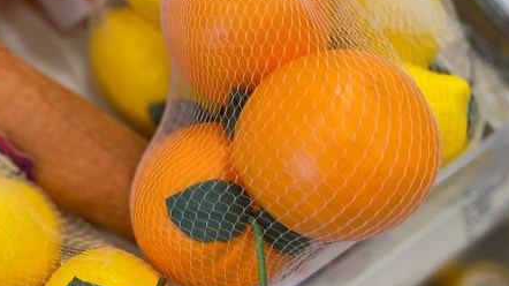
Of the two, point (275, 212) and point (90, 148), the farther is point (90, 148).
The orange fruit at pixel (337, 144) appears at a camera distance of 45.4 cm.
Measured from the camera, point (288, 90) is 46.9 cm away.
